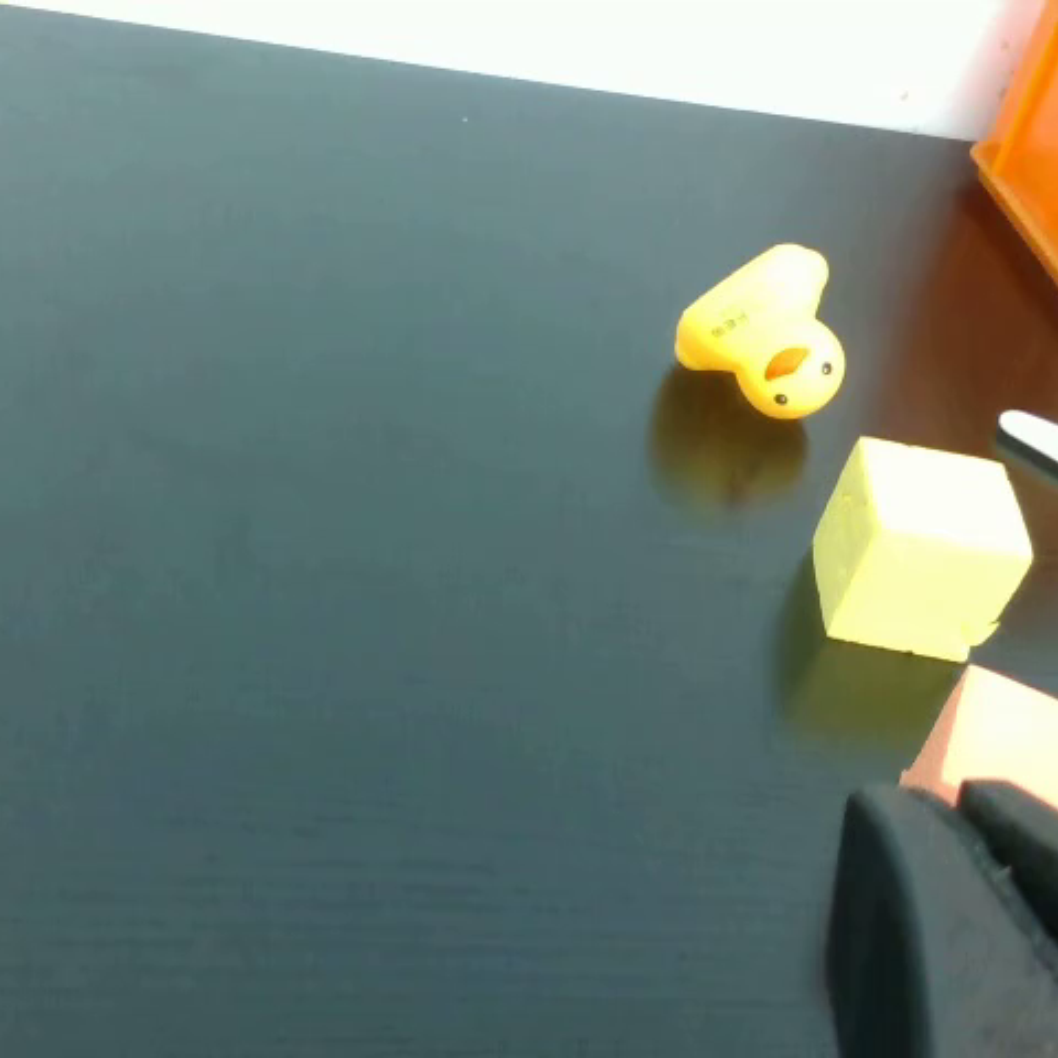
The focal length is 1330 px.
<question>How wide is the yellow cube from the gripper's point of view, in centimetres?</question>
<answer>About 5.3 cm</answer>
